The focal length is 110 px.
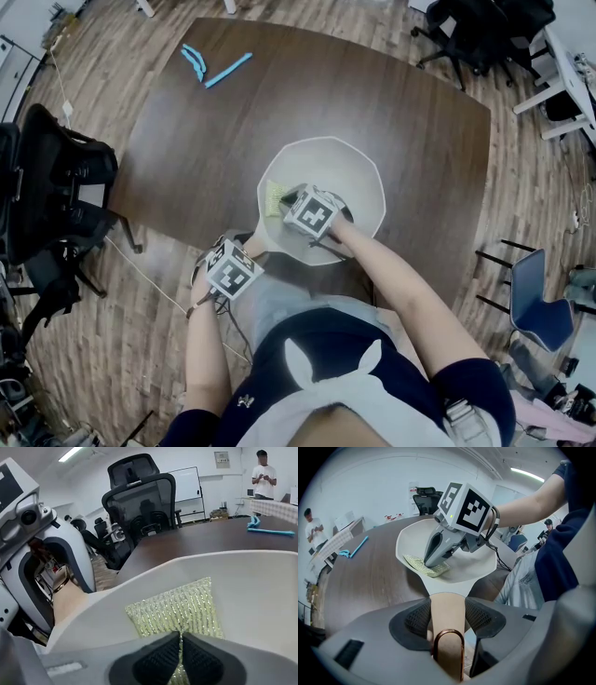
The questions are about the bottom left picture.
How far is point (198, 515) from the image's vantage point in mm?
3223

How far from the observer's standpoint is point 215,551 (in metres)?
0.28

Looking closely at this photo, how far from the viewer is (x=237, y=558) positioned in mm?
83

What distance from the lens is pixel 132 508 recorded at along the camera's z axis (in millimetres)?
805

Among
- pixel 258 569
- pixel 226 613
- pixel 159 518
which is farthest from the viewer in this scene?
pixel 159 518

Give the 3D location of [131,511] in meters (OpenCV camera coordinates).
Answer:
(-0.142, -0.403, 0.823)

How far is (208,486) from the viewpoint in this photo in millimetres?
2767

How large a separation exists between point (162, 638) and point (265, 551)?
129 millimetres

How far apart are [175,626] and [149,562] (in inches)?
10.28

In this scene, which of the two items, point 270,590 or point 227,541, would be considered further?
point 227,541

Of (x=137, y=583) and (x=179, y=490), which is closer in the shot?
(x=137, y=583)

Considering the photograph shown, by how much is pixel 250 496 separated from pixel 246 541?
3369 mm

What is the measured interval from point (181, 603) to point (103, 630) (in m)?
0.09

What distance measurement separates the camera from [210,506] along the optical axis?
3021 millimetres

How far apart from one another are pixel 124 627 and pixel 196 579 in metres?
0.10

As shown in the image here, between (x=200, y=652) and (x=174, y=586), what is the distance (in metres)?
0.07

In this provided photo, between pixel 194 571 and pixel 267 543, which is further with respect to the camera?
pixel 267 543

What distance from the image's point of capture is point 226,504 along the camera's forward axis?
9.374ft

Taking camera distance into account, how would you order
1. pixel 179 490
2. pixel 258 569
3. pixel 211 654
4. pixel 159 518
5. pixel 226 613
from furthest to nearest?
pixel 179 490 → pixel 159 518 → pixel 226 613 → pixel 258 569 → pixel 211 654

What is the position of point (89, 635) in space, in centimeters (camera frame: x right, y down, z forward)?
(-6.6, 6.9, 10.2)

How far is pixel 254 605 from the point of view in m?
0.08

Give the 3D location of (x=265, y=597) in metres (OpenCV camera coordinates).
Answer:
(0.112, 0.029, 0.068)

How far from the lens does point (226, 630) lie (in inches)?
3.73
